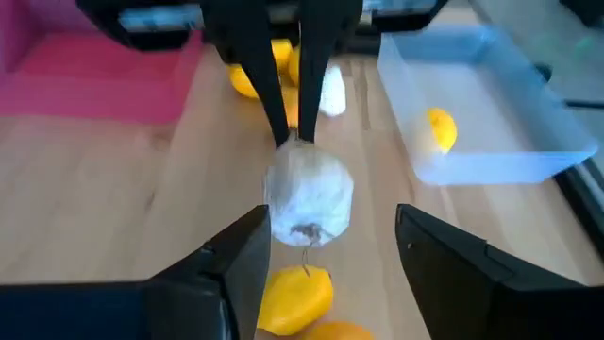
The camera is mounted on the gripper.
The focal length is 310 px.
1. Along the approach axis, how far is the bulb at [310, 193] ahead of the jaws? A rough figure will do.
2 centimetres more.
